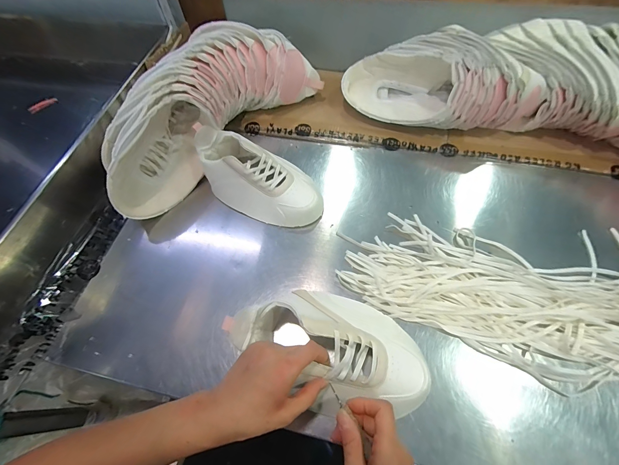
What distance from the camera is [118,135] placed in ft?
1.474

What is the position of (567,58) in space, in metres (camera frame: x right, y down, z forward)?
(0.436, -0.293, 0.472)

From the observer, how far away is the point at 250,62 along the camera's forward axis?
0.547 meters

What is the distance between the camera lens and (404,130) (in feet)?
1.857

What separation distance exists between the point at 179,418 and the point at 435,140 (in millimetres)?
596

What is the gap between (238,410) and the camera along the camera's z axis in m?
0.268

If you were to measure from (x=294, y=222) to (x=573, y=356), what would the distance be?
41.7 cm

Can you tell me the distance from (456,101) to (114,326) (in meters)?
0.685

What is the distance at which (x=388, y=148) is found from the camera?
0.560m

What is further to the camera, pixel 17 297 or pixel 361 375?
pixel 17 297

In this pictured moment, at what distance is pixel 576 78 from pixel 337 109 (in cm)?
41.1

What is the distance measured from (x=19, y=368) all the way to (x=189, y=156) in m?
0.429

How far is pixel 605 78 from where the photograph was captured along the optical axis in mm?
457

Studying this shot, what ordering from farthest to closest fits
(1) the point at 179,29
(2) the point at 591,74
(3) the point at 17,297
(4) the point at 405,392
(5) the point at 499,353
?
(1) the point at 179,29, (2) the point at 591,74, (3) the point at 17,297, (5) the point at 499,353, (4) the point at 405,392

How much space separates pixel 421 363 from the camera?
0.349 metres

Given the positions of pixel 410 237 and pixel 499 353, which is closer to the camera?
pixel 499 353

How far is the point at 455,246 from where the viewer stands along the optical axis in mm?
452

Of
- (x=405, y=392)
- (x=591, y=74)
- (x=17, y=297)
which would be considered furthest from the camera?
(x=591, y=74)

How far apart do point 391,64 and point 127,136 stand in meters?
0.511

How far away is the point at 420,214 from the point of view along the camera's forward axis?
482mm

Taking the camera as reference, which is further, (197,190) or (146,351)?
(197,190)

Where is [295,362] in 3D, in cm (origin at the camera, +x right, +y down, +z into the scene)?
(-1.4, 13.1, 28.4)

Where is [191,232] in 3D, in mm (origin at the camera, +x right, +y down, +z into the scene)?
(-208, 0, 499)
